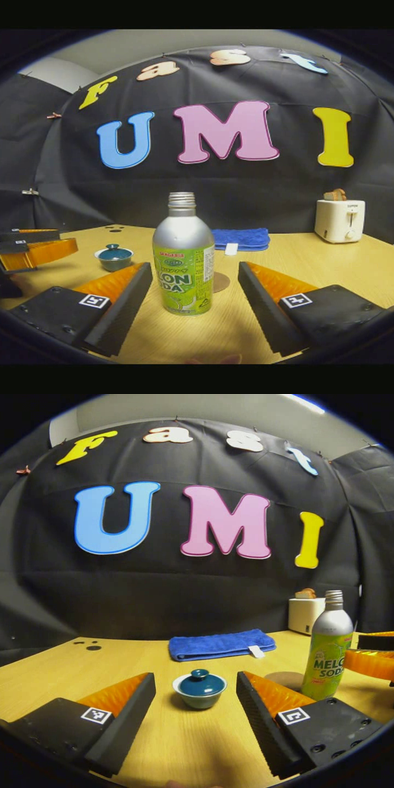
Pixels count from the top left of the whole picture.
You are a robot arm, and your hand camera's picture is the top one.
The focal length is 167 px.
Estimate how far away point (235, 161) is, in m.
0.574
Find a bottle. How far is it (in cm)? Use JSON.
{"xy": [183, 257], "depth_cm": 17.9}
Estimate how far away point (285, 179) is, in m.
0.543
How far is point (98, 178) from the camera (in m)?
0.712
